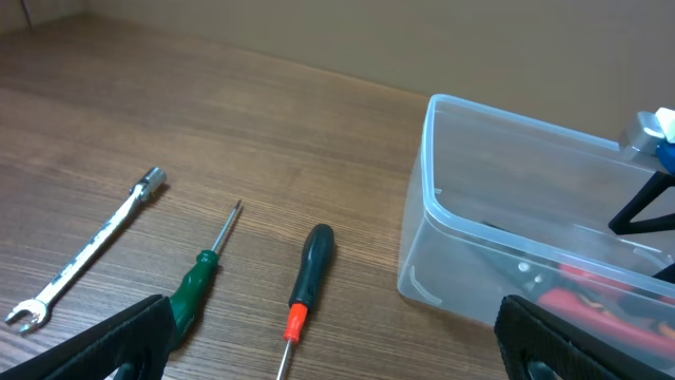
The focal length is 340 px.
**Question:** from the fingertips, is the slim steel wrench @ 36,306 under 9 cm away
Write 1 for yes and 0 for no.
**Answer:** 0

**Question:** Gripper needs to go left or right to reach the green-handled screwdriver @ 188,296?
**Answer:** left

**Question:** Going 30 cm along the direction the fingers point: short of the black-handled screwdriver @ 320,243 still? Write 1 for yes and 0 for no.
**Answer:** 0

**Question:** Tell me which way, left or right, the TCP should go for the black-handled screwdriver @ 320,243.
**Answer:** left

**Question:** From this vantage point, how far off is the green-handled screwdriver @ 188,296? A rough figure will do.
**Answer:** 22 cm

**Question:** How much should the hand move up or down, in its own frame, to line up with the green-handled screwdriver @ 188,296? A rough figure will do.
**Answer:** down 9 cm

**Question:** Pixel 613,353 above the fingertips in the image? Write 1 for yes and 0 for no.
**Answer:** 0

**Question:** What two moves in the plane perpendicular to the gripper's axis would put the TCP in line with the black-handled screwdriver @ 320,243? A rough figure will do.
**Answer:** left 1 cm / down 8 cm

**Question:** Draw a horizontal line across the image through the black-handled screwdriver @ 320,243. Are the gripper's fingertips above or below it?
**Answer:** below

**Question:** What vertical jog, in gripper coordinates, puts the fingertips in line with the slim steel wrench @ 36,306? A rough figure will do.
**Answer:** down 8 cm

